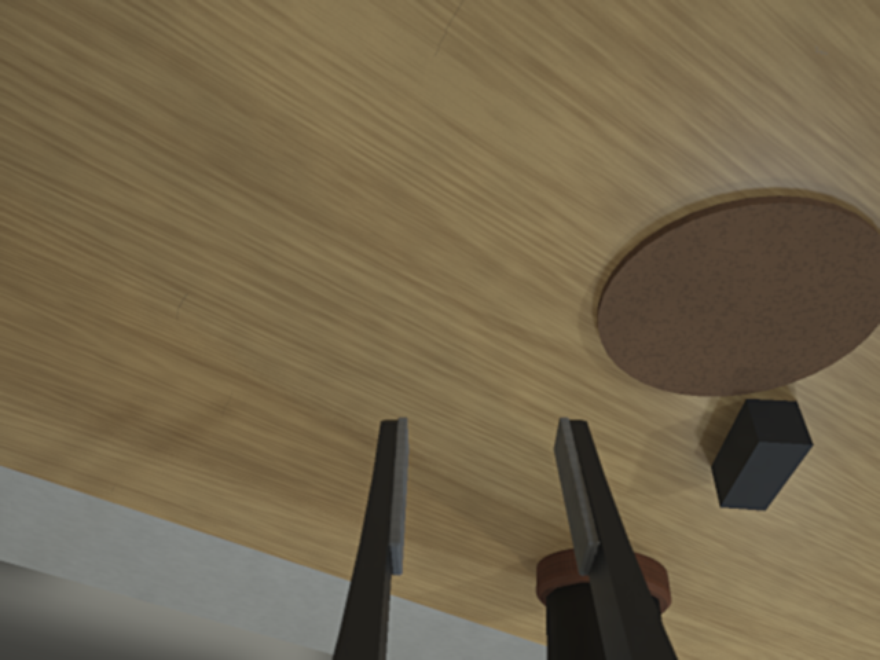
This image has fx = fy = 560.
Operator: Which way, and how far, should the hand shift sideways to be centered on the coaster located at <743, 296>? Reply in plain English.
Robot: That's 9.8 cm right.
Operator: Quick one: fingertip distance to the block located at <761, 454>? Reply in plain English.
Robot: Something like 16.7 cm.
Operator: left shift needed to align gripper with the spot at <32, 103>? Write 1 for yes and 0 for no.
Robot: 1
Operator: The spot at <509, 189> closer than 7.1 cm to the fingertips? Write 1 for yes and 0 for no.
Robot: 0
